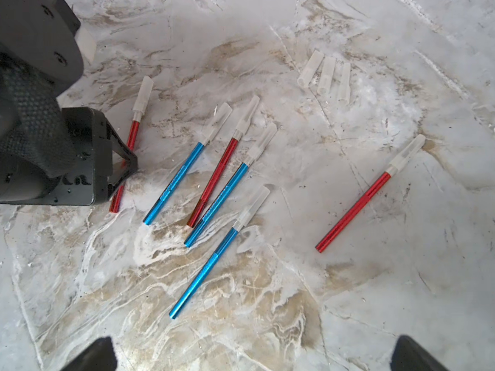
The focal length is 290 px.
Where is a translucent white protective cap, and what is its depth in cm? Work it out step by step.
Position in the image: (224, 110)
Endpoints: (202, 144), (227, 103)
Apparent span = sqrt((227 - 202)**2 + (144 - 103)**2) = 48 px
True span ~ 4.9 cm
Distance = focal length * true span / apparent span = 290 * 4.9 / 48 = 29.6 cm
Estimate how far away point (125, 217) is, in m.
0.294
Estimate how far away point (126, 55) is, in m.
0.343
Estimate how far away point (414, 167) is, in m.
0.273
